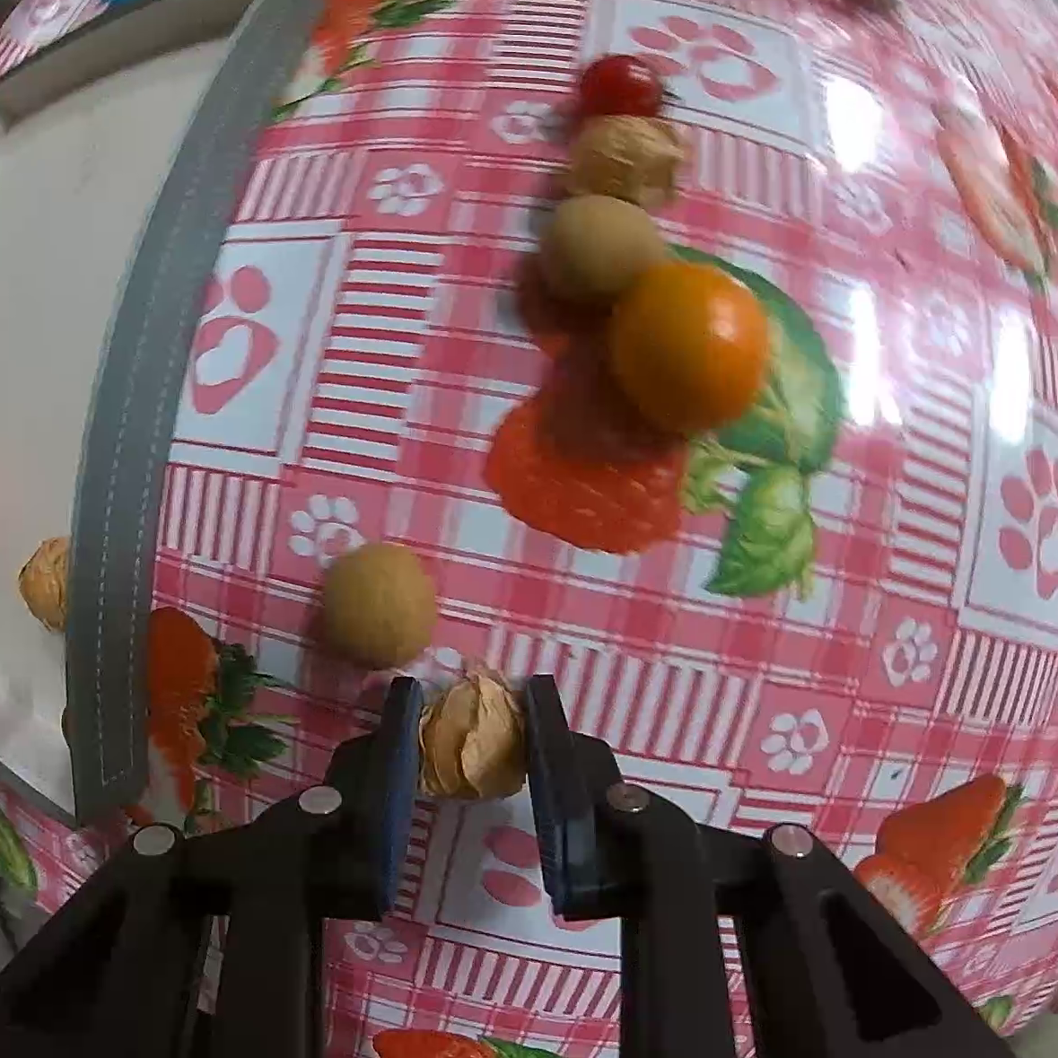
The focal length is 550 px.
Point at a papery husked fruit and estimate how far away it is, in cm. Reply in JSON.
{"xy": [472, 734], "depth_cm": 11.1}
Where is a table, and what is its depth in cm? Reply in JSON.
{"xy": [932, 572], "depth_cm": 12.5}
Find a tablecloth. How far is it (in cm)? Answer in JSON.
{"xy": [932, 501], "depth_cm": 12.4}
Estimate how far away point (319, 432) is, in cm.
15.2
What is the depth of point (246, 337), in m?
0.153
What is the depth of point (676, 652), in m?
0.141
